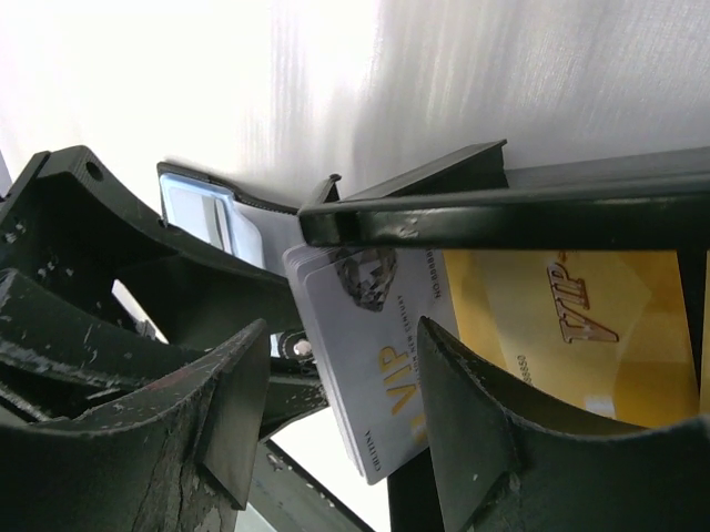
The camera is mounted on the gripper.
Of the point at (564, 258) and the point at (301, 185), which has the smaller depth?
The point at (564, 258)
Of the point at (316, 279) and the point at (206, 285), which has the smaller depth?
The point at (316, 279)
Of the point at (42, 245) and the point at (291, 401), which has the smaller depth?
The point at (42, 245)
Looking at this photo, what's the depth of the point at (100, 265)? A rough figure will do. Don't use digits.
Sixteen centimetres
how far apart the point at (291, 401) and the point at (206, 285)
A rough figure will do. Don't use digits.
Six centimetres
